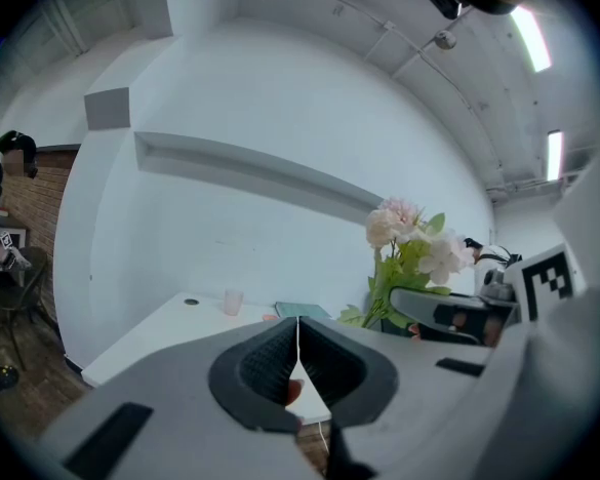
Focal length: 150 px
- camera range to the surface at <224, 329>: 18.1 inches
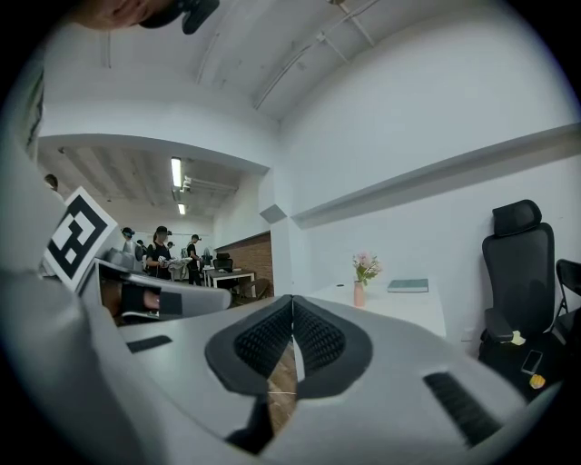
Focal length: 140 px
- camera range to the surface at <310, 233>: 59.5 inches
